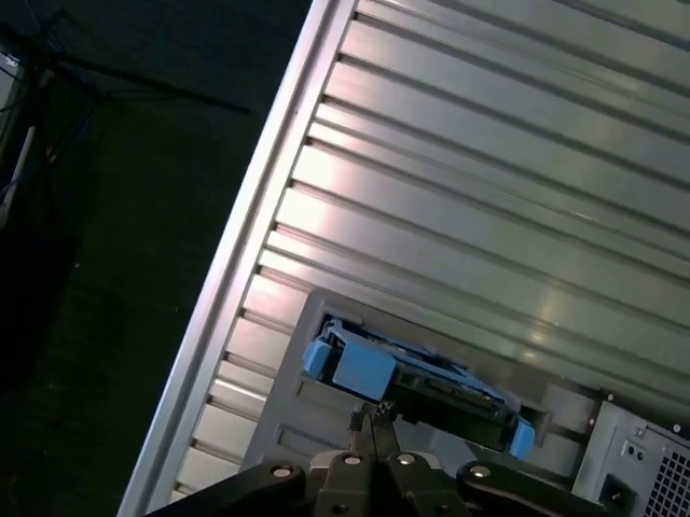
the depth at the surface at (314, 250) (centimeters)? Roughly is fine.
37 centimeters or so.
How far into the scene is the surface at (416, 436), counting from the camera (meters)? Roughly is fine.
Looks like 0.35 meters.
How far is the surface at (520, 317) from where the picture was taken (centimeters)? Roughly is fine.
37 centimeters.
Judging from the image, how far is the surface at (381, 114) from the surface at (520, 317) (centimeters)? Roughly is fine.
I get 21 centimeters.
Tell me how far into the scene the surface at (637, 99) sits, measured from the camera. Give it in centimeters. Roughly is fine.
About 37 centimeters from the camera.
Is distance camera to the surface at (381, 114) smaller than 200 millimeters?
nope
